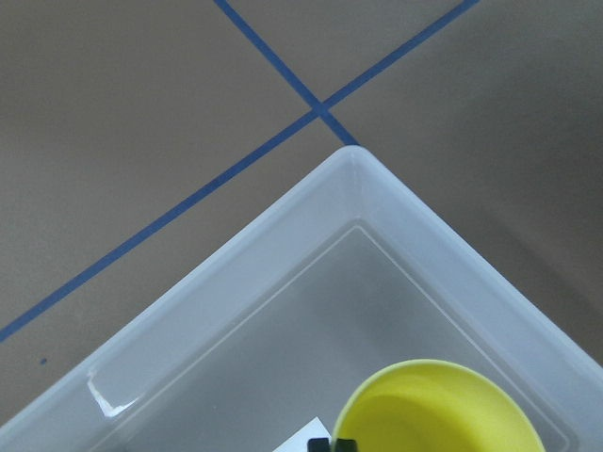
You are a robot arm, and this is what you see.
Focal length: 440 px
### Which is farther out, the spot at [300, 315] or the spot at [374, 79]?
spot at [374, 79]

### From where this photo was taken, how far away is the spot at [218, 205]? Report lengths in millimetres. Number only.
387

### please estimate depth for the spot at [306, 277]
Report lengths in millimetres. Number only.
352

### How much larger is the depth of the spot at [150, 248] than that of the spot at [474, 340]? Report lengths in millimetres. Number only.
66

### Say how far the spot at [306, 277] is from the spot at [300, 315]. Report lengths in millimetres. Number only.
31

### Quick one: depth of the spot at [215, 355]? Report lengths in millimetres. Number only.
343

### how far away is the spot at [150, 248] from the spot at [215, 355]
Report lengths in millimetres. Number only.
112

